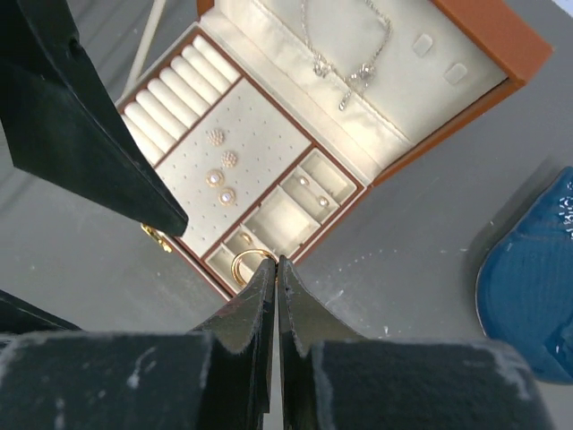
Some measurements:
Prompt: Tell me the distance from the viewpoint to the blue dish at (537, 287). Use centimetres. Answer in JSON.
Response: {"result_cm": 36.8}

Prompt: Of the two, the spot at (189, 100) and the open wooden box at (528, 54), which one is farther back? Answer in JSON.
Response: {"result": "spot at (189, 100)"}

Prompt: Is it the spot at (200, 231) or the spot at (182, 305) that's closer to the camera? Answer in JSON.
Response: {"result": "spot at (200, 231)"}

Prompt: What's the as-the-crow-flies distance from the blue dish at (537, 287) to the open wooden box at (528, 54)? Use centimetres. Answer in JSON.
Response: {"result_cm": 29.6}

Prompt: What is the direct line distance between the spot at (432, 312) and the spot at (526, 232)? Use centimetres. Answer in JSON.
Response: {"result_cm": 12.8}

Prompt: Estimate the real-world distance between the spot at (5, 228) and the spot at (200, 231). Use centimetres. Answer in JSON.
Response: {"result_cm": 24.5}

